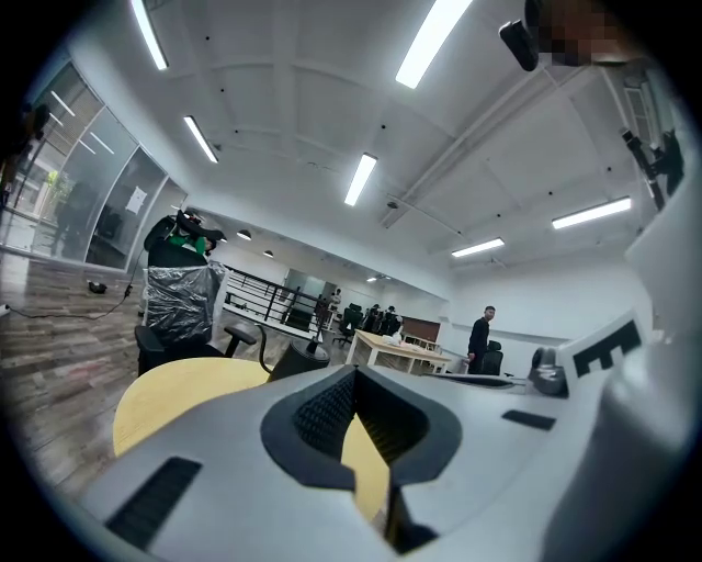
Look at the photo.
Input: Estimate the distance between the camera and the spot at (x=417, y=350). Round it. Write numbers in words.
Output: two hundred one centimetres
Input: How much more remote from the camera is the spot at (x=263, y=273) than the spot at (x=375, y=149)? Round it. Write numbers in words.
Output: two hundred forty-one centimetres
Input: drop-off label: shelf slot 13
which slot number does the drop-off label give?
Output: The label gives slot 13.
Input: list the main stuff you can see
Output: gripper, tables, office chairs, people, black railing, ceiling lights, glass partition
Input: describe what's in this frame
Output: A fisheye view over a grey and black gripper shows a white-walled workspace with a wood-look floor, tables, office chairs and a few people in the background.
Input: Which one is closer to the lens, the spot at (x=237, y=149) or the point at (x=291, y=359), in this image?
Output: the point at (x=291, y=359)
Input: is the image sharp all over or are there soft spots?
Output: It's a bit soft overall, and the edges are distorted and dark from the fisheye lens.
